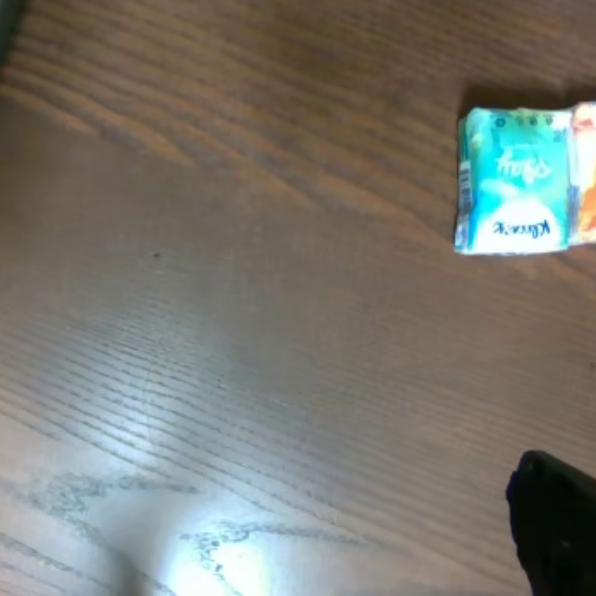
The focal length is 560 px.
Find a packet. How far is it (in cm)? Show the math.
Position in the image: (514, 141)
Edges: (512, 252), (514, 109)
Apparent span = √((514 - 512)² + (252 - 109)²) = 143 px
True span ≈ 7.3 cm
Distance = focal length · true span / apparent span = 560 · 7.3 / 143 = 28.6 cm
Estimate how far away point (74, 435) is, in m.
0.337
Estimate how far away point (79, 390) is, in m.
0.335
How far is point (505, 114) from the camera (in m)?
0.284
